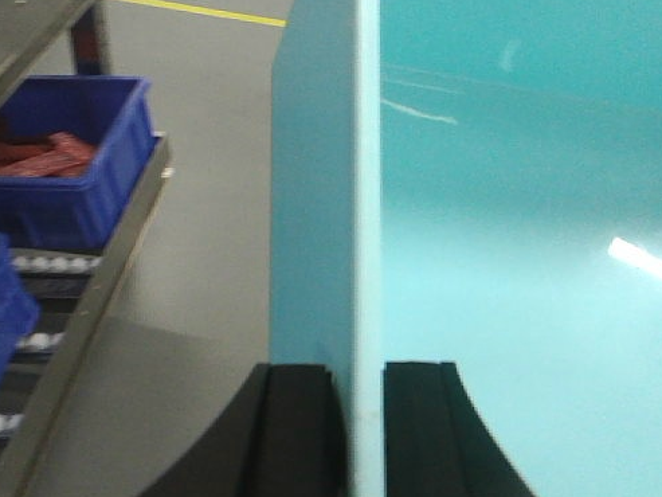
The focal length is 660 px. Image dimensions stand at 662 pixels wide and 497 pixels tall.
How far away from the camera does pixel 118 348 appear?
1269 mm

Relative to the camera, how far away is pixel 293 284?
173mm

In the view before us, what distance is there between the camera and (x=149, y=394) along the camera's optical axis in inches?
47.17

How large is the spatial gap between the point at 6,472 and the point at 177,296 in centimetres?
46.4

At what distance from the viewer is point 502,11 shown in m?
0.24

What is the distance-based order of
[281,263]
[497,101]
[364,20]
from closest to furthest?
1. [364,20]
2. [281,263]
3. [497,101]

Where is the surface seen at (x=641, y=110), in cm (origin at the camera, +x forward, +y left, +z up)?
(26.3, -12.4, 5.5)

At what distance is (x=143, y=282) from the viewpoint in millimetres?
1383

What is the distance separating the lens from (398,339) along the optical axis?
0.23 meters

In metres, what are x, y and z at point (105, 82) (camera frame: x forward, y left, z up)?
(1.315, 0.446, 0.329)

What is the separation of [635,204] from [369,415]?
189 mm

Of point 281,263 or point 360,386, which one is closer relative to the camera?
point 360,386

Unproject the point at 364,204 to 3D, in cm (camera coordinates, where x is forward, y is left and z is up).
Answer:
(11.4, -0.6, 0.8)

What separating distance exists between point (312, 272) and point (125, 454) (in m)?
1.09

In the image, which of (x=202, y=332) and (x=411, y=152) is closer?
(x=411, y=152)

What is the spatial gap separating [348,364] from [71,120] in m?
1.41

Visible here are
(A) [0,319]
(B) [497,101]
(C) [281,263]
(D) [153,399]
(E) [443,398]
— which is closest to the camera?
(E) [443,398]

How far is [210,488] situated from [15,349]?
3.649 ft

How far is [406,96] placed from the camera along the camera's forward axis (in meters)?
0.25

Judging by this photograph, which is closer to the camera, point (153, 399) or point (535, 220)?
point (535, 220)

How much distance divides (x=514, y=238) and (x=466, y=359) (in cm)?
5.9

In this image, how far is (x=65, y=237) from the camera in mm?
1235

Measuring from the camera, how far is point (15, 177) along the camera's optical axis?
114.6 centimetres
